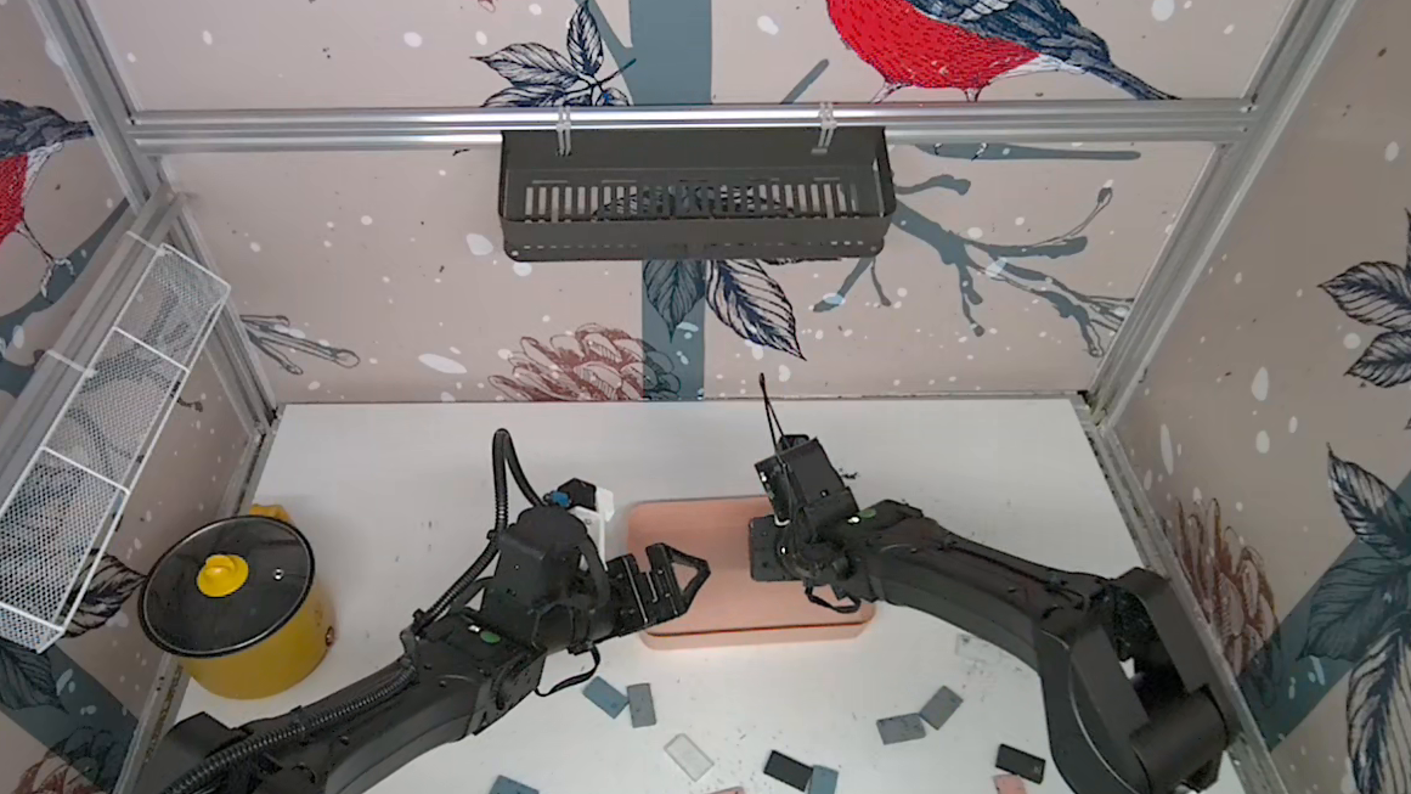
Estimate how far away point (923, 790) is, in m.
0.891
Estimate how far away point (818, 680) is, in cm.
96.2
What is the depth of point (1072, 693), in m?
0.515
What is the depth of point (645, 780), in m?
0.899
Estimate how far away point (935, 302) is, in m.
1.157
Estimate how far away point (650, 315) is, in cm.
117.1
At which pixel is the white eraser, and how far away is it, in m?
(695, 762), 0.901 m
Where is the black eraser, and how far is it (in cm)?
(780, 767), 90.1 cm
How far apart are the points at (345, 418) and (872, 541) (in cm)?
82.9
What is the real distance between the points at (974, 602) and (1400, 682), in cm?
46.8
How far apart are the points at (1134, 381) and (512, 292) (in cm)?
84.9
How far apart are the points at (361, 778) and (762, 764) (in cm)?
49.1
